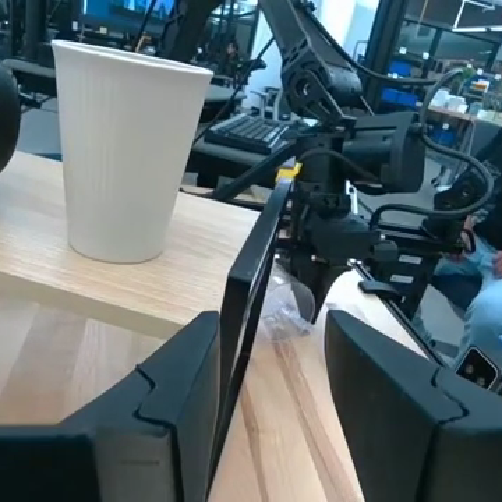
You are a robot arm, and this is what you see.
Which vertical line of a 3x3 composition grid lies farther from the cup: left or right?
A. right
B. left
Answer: A
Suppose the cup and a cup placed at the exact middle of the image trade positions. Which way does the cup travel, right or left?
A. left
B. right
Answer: A
